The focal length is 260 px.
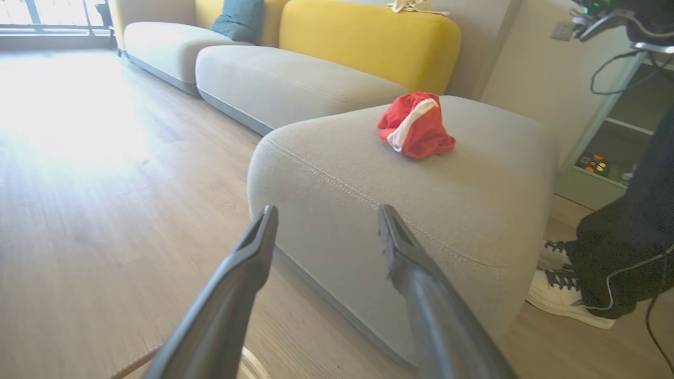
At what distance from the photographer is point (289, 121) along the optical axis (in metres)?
1.073

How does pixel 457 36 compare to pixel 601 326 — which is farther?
pixel 457 36

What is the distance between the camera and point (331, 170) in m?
0.462

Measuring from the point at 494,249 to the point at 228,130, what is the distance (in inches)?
49.91

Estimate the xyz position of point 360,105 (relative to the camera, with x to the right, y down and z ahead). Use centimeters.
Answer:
(9.3, -27.7, 94.6)

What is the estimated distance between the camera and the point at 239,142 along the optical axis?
1211mm

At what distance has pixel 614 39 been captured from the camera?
1.098 m

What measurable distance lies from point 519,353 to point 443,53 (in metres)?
1.136

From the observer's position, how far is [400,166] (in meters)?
0.461

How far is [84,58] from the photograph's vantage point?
1958 millimetres

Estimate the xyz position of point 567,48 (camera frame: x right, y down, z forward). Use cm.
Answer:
(114.1, -65.3, 121.4)

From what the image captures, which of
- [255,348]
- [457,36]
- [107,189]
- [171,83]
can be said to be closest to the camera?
[255,348]

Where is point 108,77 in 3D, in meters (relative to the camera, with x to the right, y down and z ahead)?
(-1.511, -0.693, 1.666)

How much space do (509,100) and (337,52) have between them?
3.291 feet

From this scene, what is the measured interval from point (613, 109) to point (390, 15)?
1173 mm

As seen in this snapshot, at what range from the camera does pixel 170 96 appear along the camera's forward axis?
1559 mm

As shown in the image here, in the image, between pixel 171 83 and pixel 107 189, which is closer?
pixel 107 189

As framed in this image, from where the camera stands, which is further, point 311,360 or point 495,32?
point 495,32

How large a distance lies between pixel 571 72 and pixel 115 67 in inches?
114.75

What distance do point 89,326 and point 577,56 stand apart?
2.018 meters

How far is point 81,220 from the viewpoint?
2.268ft

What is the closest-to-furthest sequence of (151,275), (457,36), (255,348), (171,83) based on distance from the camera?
(255,348), (151,275), (457,36), (171,83)

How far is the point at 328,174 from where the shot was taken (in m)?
0.459
